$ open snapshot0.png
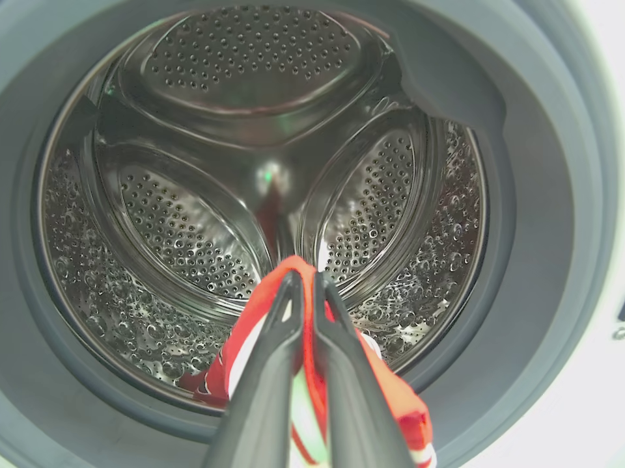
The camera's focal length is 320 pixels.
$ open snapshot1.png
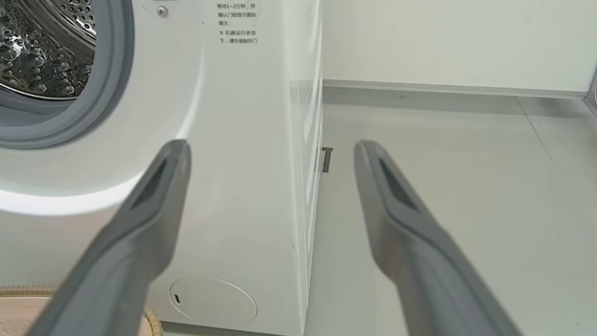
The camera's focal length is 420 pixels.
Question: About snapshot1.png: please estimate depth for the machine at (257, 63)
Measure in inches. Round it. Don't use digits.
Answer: twelve inches

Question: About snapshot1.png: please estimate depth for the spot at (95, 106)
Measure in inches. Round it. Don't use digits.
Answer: fourteen inches

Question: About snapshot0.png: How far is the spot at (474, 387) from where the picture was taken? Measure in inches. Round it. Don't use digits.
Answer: seven inches

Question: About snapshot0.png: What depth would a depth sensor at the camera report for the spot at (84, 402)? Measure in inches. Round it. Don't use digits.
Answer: seven inches

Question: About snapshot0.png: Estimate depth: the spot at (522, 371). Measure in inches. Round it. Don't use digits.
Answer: seven inches

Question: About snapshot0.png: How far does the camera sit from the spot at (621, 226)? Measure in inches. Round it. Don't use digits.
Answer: six inches

